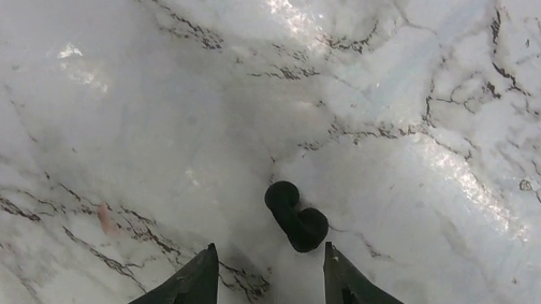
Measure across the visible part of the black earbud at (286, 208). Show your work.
Physical size ≈ 2.8 cm
Endpoints: (267, 189), (320, 243)
Size in pixels = √((320 - 267)² + (243 - 189)²) = 76 px
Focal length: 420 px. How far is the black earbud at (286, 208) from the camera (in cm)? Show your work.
Distance = focal length · physical size / size in pixels = 420 · 2.8 / 76 = 15.5 cm
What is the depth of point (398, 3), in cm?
14.4
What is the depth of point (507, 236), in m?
0.16
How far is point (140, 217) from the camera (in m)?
0.17
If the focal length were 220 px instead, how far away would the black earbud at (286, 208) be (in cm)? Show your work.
Distance = focal length · physical size / size in pixels = 220 · 2.8 / 76 = 8.1 cm
